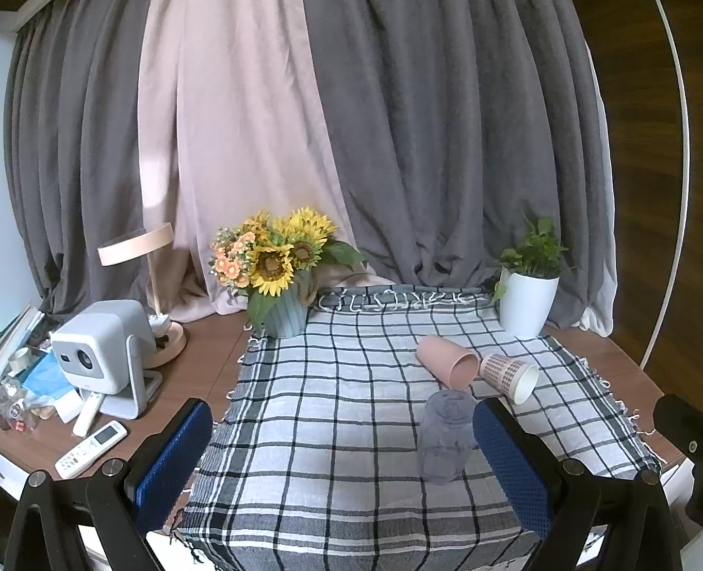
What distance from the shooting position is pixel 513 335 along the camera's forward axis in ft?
2.215

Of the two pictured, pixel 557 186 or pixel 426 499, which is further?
pixel 557 186

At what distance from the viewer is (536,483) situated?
0.201 feet

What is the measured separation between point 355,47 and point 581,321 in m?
0.864

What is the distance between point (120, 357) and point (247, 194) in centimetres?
45.8

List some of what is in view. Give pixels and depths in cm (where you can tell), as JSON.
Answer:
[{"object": "patterned paper cup", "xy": [509, 377], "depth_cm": 46.6}, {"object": "clear plastic cup", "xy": [443, 437]}, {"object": "checked cloth", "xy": [326, 424], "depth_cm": 45.8}, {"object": "projector", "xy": [101, 352], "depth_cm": 37.7}, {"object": "white plant pot", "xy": [527, 295], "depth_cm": 61.4}, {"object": "pink cup", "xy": [448, 361], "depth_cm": 50.5}]

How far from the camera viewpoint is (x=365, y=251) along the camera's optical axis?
2.797 ft

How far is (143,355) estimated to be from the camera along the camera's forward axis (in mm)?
485

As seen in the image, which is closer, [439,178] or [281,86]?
[281,86]

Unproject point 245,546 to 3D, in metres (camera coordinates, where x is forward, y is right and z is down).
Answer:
(0.262, -0.123, 0.303)

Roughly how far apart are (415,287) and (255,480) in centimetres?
61.5

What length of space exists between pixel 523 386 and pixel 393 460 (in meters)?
0.262

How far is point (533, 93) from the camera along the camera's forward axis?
21.51 inches

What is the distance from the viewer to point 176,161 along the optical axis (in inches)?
26.75

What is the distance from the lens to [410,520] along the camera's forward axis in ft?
0.976

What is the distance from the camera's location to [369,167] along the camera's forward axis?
69.4 cm

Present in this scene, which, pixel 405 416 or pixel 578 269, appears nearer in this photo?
pixel 405 416

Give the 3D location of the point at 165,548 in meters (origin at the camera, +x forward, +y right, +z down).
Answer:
(0.237, -0.230, 0.320)
